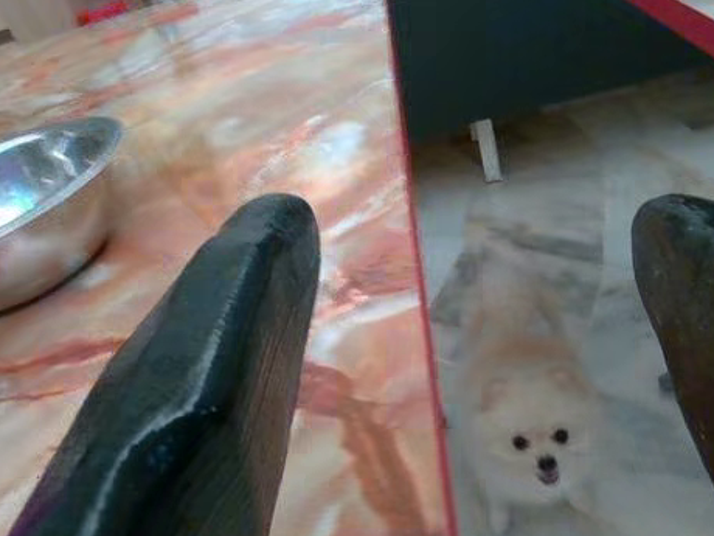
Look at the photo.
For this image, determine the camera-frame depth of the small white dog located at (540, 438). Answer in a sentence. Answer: The photo places the small white dog located at (540, 438) at a depth of 102.2 cm.
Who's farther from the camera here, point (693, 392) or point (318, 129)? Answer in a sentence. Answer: Between point (693, 392) and point (318, 129), the one lying at greater depth is point (318, 129).
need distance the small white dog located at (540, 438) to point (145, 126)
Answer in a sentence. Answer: A string stretched from the small white dog located at (540, 438) to point (145, 126) would measure 84.4 cm.
